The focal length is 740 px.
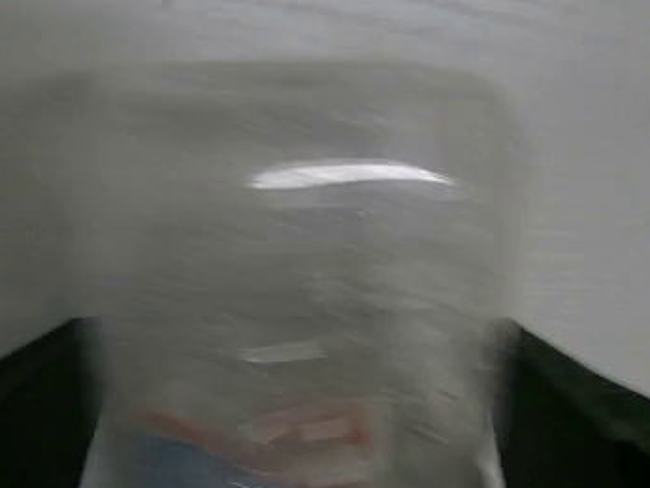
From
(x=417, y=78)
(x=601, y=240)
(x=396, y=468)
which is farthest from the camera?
(x=601, y=240)

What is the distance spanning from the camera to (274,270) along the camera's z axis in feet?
0.49

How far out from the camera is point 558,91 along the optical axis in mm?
164

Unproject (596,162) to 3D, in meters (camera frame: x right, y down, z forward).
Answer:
(0.063, -0.019, 0.172)

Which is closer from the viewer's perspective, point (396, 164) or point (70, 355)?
point (70, 355)

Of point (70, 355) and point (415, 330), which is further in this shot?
point (415, 330)

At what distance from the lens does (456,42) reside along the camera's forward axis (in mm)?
154

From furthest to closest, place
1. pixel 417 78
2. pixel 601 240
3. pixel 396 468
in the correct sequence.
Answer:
pixel 601 240, pixel 417 78, pixel 396 468

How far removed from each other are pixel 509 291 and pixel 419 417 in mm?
47

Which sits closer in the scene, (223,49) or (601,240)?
(223,49)

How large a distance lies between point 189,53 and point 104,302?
5.2 centimetres

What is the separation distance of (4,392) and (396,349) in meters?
0.08

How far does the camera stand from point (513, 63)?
159 millimetres

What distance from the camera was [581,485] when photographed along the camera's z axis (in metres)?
0.09

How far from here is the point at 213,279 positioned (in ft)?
0.49

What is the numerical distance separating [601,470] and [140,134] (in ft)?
0.33

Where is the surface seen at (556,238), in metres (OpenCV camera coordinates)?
(0.055, -0.001, 0.174)

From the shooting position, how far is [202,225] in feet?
0.49

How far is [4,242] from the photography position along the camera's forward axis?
5.56 inches

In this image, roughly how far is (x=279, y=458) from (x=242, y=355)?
25 millimetres

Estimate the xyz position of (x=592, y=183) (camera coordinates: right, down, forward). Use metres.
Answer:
(0.063, -0.014, 0.173)

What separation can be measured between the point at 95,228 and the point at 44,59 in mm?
33

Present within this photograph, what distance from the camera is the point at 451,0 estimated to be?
15.1 centimetres
